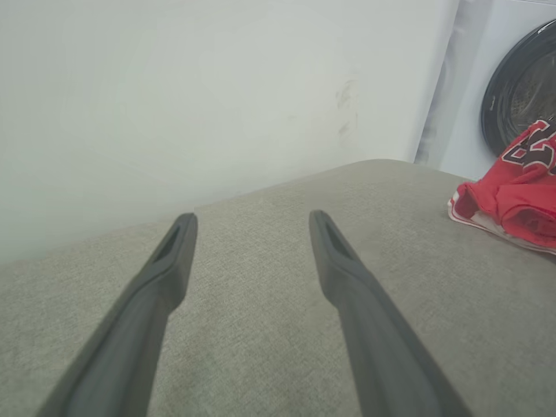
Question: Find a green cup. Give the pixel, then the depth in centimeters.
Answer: Can't see any green cup

Question: Is the camera more than 25 centimeters away from the pale wall at (129, 116)? Return a boolean.
Answer: True

Question: Point to the garment, then give the depth in centimeters.
Answer: (552, 203), 28 centimeters

